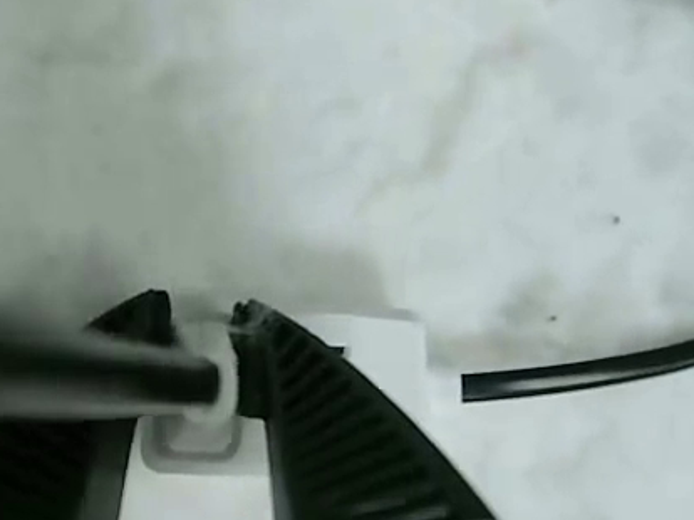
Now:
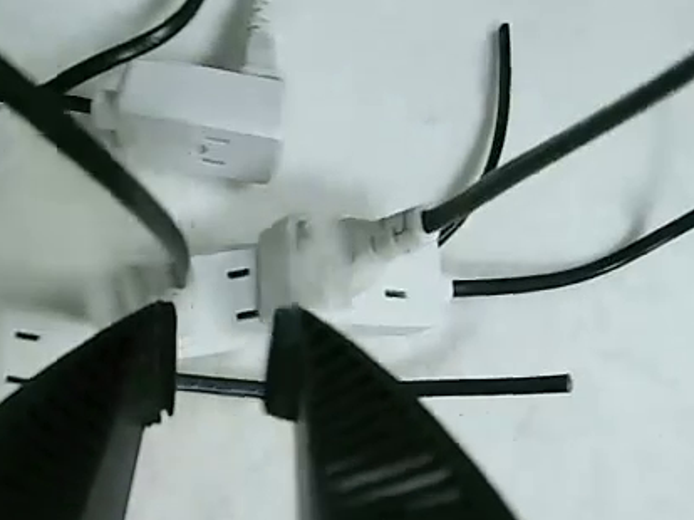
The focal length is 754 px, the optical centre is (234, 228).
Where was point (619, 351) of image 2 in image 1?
out of view
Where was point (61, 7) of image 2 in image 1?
out of view
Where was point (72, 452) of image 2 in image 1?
on the gripper
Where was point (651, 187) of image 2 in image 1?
out of view
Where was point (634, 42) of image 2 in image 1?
out of view
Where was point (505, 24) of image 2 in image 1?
out of view
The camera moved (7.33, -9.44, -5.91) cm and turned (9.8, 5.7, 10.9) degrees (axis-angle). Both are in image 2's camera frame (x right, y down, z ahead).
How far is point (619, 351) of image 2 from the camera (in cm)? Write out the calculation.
Same point in image 1: out of view, so can't triangulate
Estimated depth ≈ 24.5 cm
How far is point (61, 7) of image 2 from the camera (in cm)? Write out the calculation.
Same point in image 1: out of view, so can't triangulate
Estimated depth ≈ 24.2 cm
